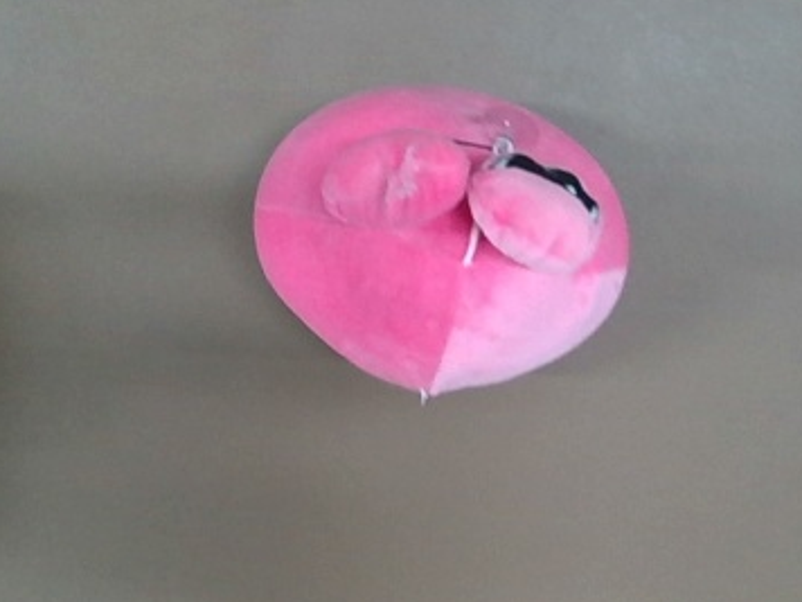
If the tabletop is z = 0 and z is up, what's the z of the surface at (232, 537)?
~0.0cm
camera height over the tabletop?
~51.2cm
